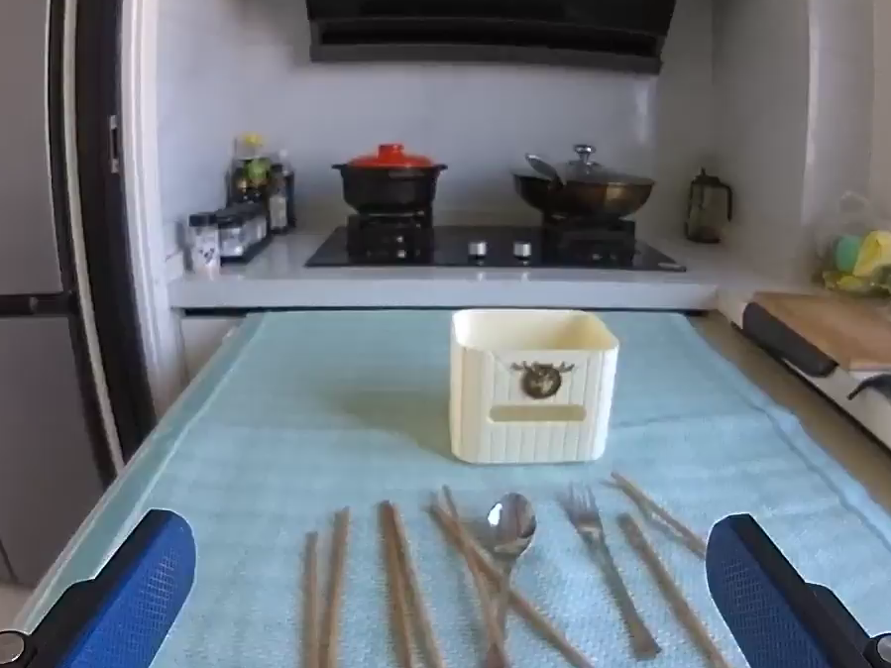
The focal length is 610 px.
**need distance the wok at column 576, row 189 to the cream utensil holder at column 531, row 373
A. 501 millimeters
B. 1013 millimeters
C. 712 millimeters
D. 352 millimeters**
C.

**How far into the scene is the wok at column 576, row 189, counting from the camera?
A. 1699 millimeters
B. 2454 millimeters
C. 1176 millimeters**
C.

**What's the range from the camera to the metal fork?
A. 255 millimeters
B. 538 millimeters**
B.

**distance from camera to the cream utensil holder at column 531, row 373?
A. 2391 millimeters
B. 1170 millimeters
C. 573 millimeters**
C.

**Teleop here, how wide is the cream utensil holder at column 531, row 373 so I can set the jaws?
A. 88 millimeters
B. 159 millimeters**
B.

